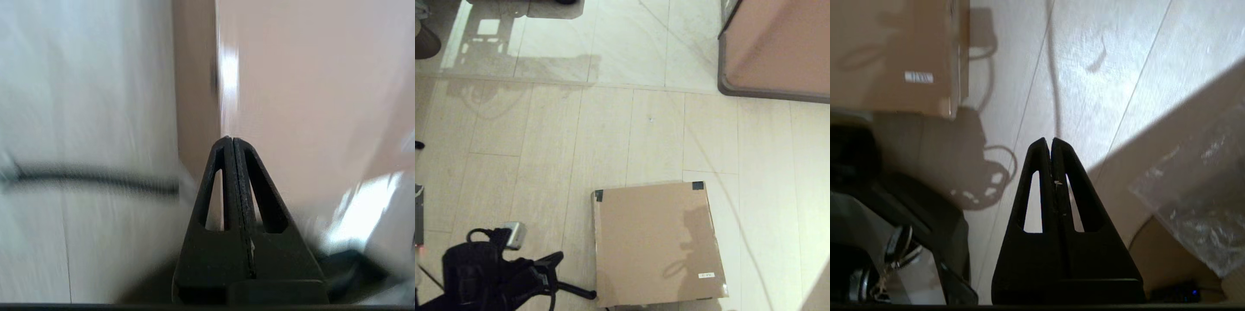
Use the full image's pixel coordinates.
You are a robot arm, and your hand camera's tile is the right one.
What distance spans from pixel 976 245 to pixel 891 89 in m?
0.462

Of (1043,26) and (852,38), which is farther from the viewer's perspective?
(1043,26)

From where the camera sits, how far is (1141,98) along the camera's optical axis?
0.566 m

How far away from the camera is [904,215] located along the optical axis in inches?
16.10

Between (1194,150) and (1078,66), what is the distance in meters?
0.316

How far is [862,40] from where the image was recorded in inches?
14.47

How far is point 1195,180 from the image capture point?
2.098 ft

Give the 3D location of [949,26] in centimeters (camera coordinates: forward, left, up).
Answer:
(36.9, 11.9, 17.4)

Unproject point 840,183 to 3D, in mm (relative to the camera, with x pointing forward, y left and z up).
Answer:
(368, 270, -38)

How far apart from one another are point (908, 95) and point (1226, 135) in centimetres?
62.2

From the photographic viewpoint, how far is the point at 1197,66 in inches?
21.24

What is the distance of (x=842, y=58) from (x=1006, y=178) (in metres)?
0.381

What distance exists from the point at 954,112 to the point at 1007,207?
0.311 meters

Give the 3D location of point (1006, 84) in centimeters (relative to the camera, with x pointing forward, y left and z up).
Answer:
(54.9, 6.2, 14.0)

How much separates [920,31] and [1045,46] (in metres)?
0.231

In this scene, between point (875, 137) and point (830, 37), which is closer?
point (830, 37)

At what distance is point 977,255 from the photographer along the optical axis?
72.8 cm

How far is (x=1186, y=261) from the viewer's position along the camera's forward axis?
2.341 ft

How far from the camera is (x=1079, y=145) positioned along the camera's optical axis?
609mm

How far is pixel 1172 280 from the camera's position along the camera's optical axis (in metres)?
0.742
